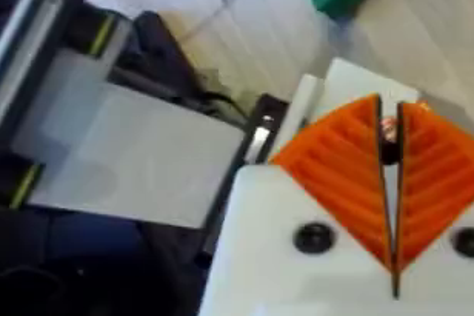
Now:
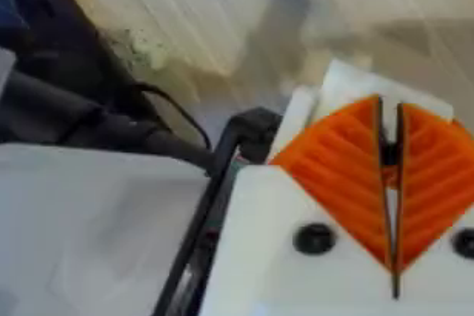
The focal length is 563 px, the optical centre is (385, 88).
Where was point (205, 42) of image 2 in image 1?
[272, 77]
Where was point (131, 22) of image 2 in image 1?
[219, 63]
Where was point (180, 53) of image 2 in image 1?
[253, 86]
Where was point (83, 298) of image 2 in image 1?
[163, 195]
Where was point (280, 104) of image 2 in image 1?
hidden
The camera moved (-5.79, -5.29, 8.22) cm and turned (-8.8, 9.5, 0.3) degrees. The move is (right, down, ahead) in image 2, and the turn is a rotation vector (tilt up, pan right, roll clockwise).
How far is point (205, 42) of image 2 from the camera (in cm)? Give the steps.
In image 1: (272, 77)
Lens distortion: small
With the camera's turn undone = (272, 77) rotated by (8.8, -9.5, -0.3) degrees = (168, -13)
Shift in y = -13 - 42 = -55 px
Pixels from centre = -13 - 88 = -101 px
Depth = (focal length × move down - pixels from centre × move ahead) / shift = (563 × (-5.29) - (-101) × 8.22) / (-55) = (-2978.27 - (-830.22)) / (-55) = -2148.05 / (-55) = 39.1 cm
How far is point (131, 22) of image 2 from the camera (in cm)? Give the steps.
In image 1: (219, 63)
Lens distortion: small
With the camera's turn undone = (219, 63) rotated by (8.8, -9.5, -0.3) degrees = (106, -29)
Shift in y = -29 - 22 = -51 px
Pixels from centre = -29 - 88 = -117 px
Depth = (focal length × move down - pixels from centre × move ahead) / shift = (563 × (-5.29) - (-117) × 8.22) / (-51) = (-2978.27 - (-961.74)) / (-51) = -2016.53 / (-51) = 39.5 cm
